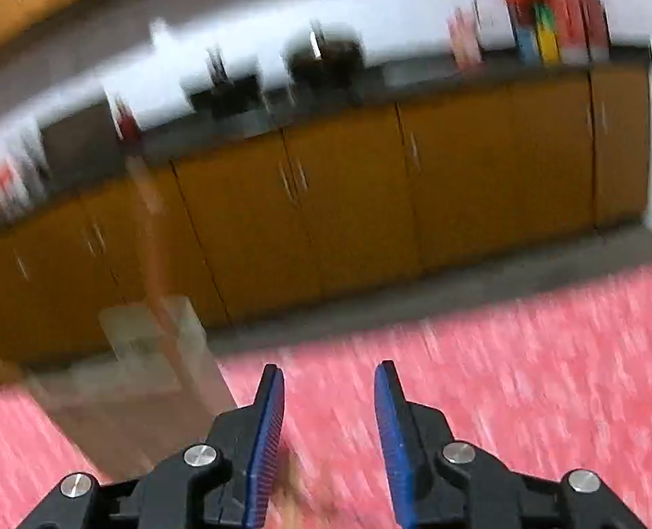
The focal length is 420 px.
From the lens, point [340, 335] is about 1.46 m away.
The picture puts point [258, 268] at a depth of 1.49 m.
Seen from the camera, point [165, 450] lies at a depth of 0.26 m.
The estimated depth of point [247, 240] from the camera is 1.44 m.
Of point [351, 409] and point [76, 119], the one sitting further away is point [76, 119].
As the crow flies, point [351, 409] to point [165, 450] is 0.16 m.
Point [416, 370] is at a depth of 0.38 m.
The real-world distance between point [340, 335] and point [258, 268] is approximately 0.38 m.
